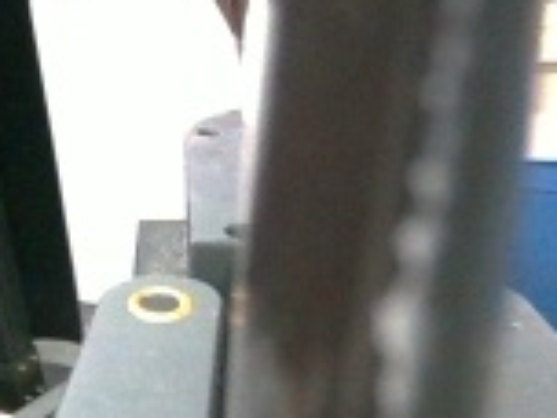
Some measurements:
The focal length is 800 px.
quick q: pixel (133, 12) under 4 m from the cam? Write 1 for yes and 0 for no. 1
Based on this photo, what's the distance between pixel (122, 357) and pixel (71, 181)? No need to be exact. 1.9 m
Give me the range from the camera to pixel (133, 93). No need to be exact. 1.8 m
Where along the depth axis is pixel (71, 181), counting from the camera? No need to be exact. 1.9 m
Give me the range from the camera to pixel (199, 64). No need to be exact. 1.7 m
